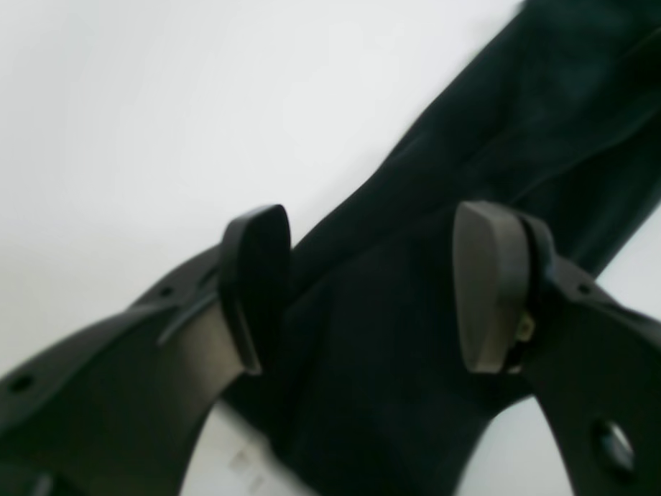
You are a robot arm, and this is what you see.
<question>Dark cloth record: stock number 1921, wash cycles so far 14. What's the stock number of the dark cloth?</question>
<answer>Stock number 1921</answer>
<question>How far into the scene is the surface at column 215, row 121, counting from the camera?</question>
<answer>25.5 centimeters</answer>
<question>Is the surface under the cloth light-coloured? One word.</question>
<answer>Yes</answer>
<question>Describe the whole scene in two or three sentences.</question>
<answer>A dark, nearly black piece of cloth lies on a plain white surface, running from the upper right down to the bottom of the frame. Two black gripper fingers with greyish pads come in from the lower left and lower right, over the cloth. The image is a bit blurry and there is little else in view.</answer>
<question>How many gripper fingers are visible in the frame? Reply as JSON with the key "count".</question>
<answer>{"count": 2}</answer>
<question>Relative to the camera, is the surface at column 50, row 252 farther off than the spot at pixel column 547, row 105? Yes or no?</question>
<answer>yes</answer>
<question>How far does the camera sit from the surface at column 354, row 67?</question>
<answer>25.1 centimeters</answer>
